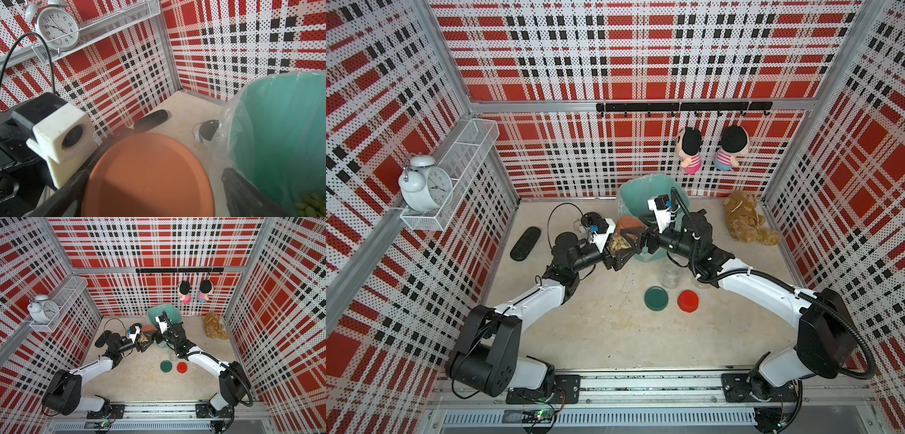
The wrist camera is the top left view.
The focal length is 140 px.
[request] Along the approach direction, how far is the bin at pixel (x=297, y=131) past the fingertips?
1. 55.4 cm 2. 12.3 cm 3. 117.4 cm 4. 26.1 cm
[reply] 2. 12.3 cm
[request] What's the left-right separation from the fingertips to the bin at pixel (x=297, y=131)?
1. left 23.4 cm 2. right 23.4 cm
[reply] 2. right 23.4 cm
